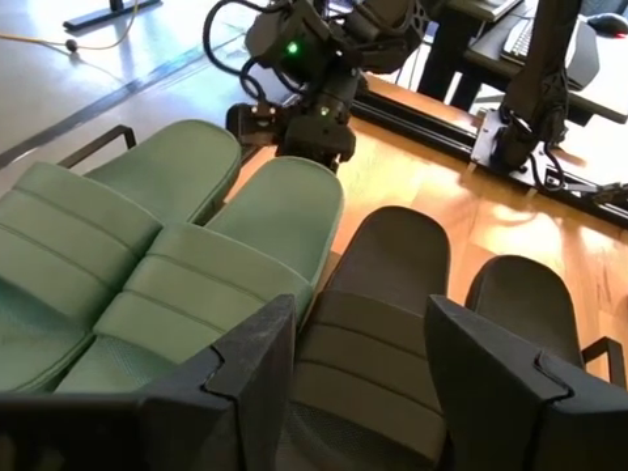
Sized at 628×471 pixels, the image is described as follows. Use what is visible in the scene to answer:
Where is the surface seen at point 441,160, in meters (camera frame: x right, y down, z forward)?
(0.217, -0.128, 0.716)

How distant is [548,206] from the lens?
0.68 m

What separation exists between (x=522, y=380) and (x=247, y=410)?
0.136 feet

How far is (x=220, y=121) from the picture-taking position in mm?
2089

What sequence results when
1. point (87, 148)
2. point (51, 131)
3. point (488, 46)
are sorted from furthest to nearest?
point (51, 131)
point (488, 46)
point (87, 148)

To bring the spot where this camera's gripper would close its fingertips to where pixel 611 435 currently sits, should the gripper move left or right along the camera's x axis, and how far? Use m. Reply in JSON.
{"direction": "right", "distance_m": 0.020}

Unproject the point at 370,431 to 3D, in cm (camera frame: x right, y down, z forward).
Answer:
(2.6, 8.9, 19.1)

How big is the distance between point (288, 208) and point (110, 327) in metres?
0.14

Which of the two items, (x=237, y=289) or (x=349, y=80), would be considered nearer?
(x=237, y=289)

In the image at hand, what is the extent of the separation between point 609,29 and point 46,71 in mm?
2363

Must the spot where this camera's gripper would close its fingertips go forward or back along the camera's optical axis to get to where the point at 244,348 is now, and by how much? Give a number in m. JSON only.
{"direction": "back", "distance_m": 0.036}

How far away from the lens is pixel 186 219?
265mm

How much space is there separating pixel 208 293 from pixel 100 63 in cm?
249.4

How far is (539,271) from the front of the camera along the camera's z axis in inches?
12.28

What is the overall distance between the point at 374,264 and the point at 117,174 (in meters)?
0.18

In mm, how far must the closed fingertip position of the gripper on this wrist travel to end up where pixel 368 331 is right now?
107

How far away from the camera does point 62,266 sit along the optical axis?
20.2cm

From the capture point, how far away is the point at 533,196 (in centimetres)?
68.7

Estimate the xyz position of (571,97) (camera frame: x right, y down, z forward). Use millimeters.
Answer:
(537, -288, 866)

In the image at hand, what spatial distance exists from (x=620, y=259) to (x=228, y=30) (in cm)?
271.0

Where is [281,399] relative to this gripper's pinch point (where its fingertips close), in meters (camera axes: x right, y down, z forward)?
(-0.019, 0.013, -0.022)

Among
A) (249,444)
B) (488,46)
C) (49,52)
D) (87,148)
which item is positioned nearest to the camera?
(249,444)

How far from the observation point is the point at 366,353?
0.21m

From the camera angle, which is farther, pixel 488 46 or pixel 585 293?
pixel 488 46

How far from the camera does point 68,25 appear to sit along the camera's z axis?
7.858 ft

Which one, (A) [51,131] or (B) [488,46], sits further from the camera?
(A) [51,131]

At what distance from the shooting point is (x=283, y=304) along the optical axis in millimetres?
97
